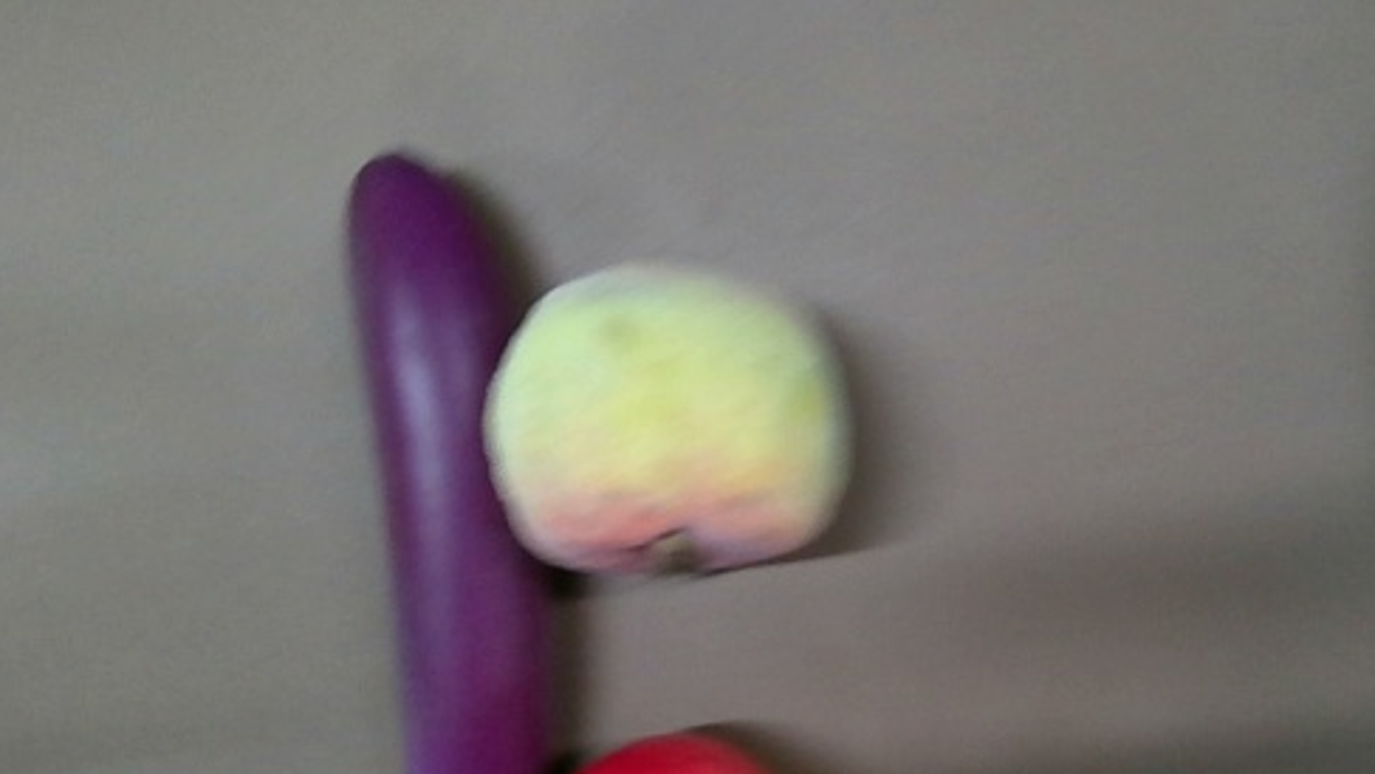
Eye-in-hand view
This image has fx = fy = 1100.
the peach at (667, 427) width, estimated ... 0.077 m
the peach at (667, 427) depth value ... 0.220 m
est. distance the eggplant at (441, 306) to the peach at (667, 427) ... 0.073 m
sensor-to-eggplant distance ... 0.254 m
